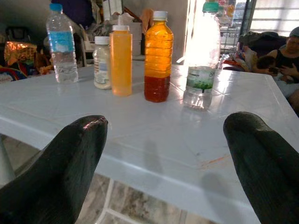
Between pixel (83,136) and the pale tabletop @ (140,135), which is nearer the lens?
pixel (83,136)
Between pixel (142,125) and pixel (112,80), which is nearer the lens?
pixel (142,125)
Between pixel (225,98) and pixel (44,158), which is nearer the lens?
pixel (44,158)
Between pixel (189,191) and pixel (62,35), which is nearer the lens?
pixel (189,191)
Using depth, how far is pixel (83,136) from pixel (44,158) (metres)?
0.016
